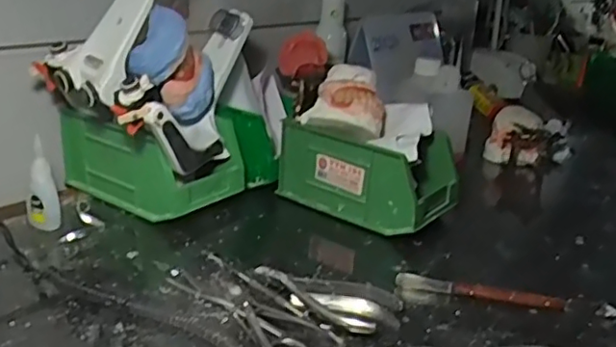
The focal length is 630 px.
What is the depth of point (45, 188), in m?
0.552
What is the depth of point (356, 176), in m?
0.625
